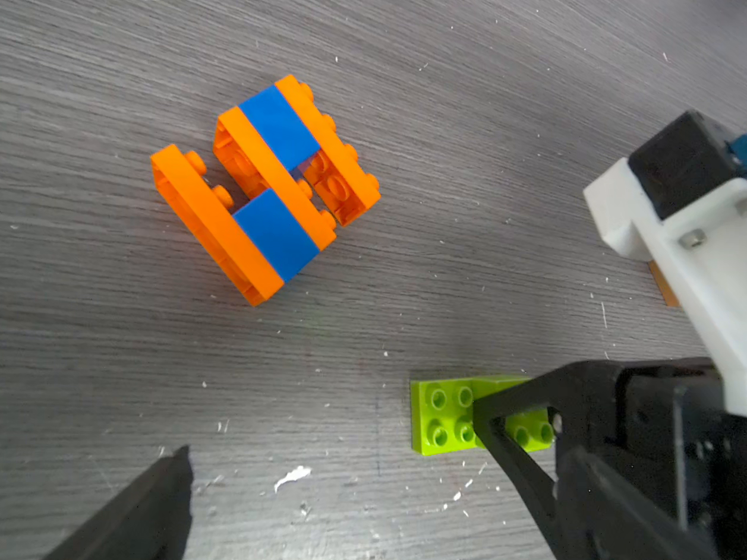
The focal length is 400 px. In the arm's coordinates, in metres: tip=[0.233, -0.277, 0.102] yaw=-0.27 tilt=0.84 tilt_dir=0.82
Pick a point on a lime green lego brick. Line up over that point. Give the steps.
Lime green lego brick: pixel (439, 398)
Where the gripper would land: (272, 430)
Offset right in the picture ≈ 0.078 m
Offset up in the picture ≈ 0.011 m
Picture right, in the arm's axes = (cos(yaw), sin(yaw)) = (cos(-0.27), sin(-0.27)) = (0.964, -0.267)
Picture up, in the arm's axes = (-sin(yaw), cos(yaw)) = (0.267, 0.964)
Move = offset right * picture right + offset up * picture up = 0.078 * (0.964, -0.267) + 0.011 * (0.267, 0.964) = (0.078, -0.010) m
New position = tip + move = (0.233, -0.277) + (0.078, -0.010) = (0.311, -0.287) m
Distance to move = sqrt(0.078^2 + (-0.010)^2) = 0.079 m
Lined up already (within 0.02 m)? 0.079 >= 0.02, so no
